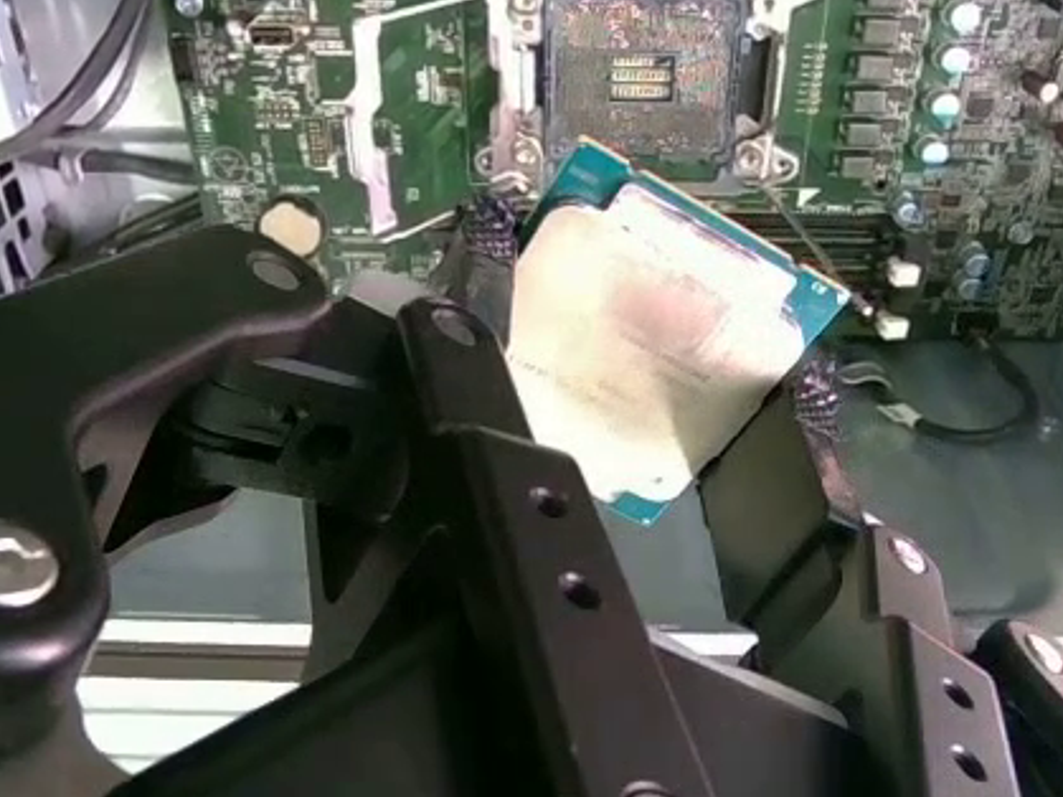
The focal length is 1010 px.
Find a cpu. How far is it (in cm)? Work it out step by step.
Location: (663, 341)
Edge pixels: (515, 264), (753, 414)
Span in the image = sqrt((753 - 515)**2 + (414 - 264)**2) = 281 px
Actual span ~ 4.1 cm
Depth = focal length * actual span / span in the image = 1010 * 4.1 / 281 = 14.7 cm
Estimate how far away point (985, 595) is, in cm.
25.8
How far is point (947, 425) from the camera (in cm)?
31.9
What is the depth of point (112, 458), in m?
0.085
